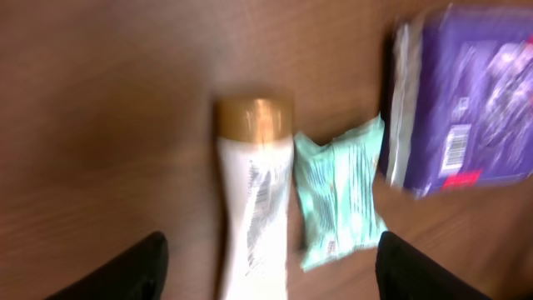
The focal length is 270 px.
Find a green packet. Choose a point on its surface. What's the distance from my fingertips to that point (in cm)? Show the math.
Where the fingertips would meet: at (265, 246), depth ≈ 9.5 cm
Green packet: at (334, 166), depth ≈ 19.1 cm
Ahead = object depth - fingertip depth = 19.1 - 9.5 = 9.6 cm
Right of the fingertips ≈ 4.8 cm
Down from the fingertips ≈ -2.3 cm
Straight-line distance = √(ahead² + right² + down²) = √(9.6² + 4.8² + (-2.3)²) = 11.0 cm
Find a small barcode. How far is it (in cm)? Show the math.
Pixel: (458, 136)
Edges: (450, 171), (460, 125)
Apparent size = √((460 - 450)² + (171 - 125)²) = 47 px
Real size ≈ 3.4 cm
Distance = focal length × real size / apparent size = 270 × 3.4 / 47 = 19.5 cm
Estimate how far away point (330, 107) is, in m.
0.216
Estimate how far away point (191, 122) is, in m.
0.189
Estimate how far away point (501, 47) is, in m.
0.176
